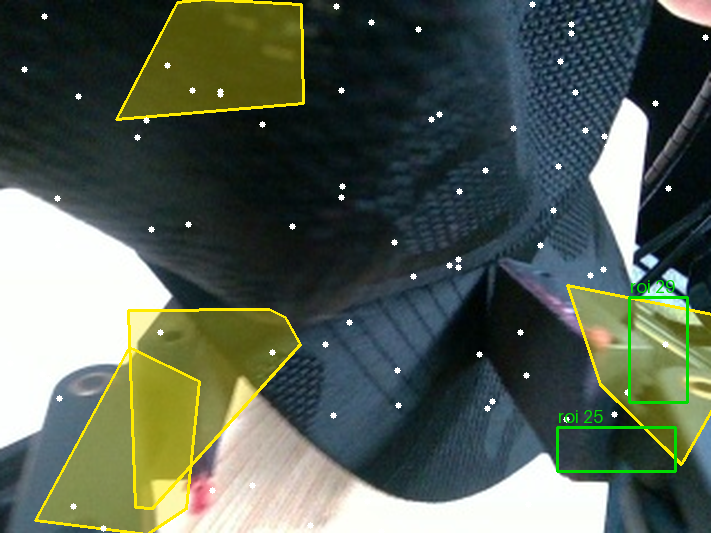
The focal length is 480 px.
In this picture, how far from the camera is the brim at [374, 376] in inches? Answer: around 4.2 inches
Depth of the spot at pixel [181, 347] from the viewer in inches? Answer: around 2.9 inches
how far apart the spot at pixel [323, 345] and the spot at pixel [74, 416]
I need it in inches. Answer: around 2.0 inches
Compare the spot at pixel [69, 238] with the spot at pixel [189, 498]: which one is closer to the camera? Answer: the spot at pixel [189, 498]
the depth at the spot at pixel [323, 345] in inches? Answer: around 3.9 inches
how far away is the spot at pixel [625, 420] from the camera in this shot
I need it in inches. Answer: around 2.8 inches
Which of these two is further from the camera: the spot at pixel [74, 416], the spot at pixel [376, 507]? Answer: the spot at pixel [376, 507]
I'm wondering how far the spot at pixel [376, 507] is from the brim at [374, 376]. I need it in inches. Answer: around 3.2 inches
